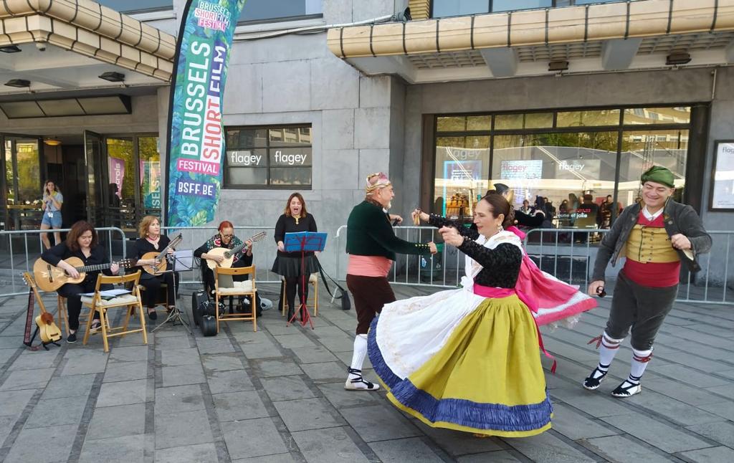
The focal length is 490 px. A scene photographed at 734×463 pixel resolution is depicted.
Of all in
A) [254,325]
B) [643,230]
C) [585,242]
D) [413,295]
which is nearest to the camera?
[643,230]

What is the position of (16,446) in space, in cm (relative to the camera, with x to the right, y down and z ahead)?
(-236, 145, 333)

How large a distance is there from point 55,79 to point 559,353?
34.5ft

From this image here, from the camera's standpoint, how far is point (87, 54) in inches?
300

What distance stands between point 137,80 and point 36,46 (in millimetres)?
2524

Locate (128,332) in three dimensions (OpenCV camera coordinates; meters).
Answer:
(-2.69, 1.13, 5.56)

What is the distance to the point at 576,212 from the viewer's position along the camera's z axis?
959cm

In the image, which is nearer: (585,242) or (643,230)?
(643,230)

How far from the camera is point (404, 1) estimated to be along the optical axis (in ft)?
30.2

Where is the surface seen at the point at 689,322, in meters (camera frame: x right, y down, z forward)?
(4.36, 1.22, 6.66)

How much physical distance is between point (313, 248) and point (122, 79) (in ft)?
20.3

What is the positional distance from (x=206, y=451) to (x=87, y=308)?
4.90 metres

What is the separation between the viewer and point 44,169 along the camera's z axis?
13609 millimetres

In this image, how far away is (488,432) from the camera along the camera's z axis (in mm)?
2953

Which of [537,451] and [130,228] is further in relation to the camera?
[130,228]

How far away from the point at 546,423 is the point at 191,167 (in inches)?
257

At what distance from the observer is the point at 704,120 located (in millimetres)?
8688

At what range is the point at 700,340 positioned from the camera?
5859 millimetres

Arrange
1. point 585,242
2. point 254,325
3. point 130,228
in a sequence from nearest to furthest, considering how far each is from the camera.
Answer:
point 254,325, point 585,242, point 130,228

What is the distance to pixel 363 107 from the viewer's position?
9.26 meters

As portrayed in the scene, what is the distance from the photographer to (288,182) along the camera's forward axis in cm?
1014

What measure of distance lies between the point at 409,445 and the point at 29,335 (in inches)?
176

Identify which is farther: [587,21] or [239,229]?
[239,229]
